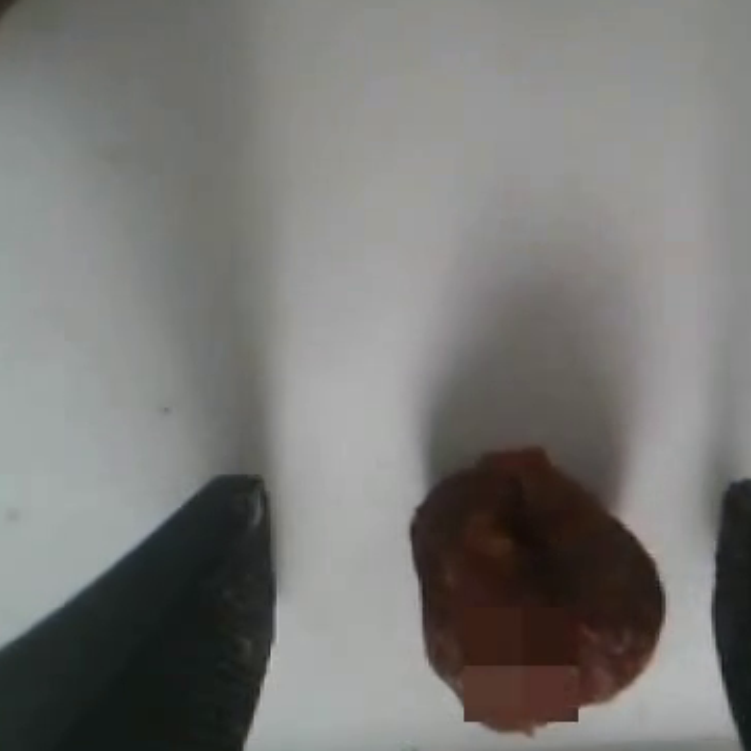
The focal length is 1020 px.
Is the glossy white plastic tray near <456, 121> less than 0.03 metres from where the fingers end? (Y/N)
N.
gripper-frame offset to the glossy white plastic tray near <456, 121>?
0.004 metres left / 0.044 metres up / 0.027 metres forward.
